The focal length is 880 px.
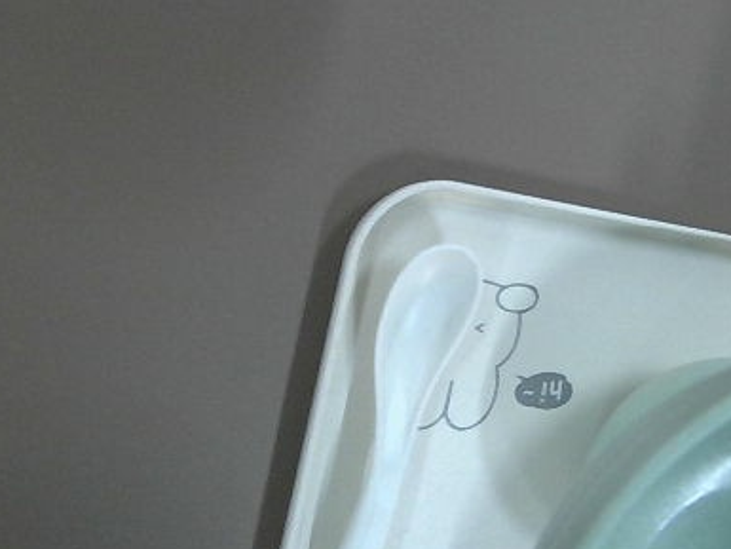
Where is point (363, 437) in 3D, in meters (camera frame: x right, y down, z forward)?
(0.000, 0.060, 0.330)

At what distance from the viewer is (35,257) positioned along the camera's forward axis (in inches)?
11.29

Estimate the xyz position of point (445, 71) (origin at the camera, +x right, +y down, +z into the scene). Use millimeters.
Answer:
(29, -74, 320)

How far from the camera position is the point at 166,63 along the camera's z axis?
0.940 feet

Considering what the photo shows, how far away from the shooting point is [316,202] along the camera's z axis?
31.4 centimetres

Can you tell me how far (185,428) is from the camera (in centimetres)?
31.7

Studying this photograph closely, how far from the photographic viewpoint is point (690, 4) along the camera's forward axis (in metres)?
0.351

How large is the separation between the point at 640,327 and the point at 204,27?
0.220 metres

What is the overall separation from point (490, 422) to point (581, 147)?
0.118m

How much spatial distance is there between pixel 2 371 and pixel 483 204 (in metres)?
0.175

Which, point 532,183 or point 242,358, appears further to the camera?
point 532,183

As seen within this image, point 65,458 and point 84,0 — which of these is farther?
point 65,458

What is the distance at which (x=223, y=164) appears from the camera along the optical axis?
0.984 feet

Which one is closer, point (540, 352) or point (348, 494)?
point (348, 494)

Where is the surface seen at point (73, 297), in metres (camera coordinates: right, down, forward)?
(-0.094, 0.007, 0.294)

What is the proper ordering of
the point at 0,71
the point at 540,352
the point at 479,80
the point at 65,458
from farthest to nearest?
the point at 540,352 > the point at 479,80 > the point at 65,458 > the point at 0,71

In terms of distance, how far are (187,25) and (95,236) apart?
74 mm

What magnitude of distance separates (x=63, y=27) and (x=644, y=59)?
21.8 cm

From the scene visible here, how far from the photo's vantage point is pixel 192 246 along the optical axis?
0.303 metres

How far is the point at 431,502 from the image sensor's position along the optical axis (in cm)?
35.9

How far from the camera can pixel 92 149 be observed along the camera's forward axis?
0.285 m

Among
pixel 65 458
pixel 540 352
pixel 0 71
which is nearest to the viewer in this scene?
pixel 0 71

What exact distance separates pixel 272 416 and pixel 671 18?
0.734 ft
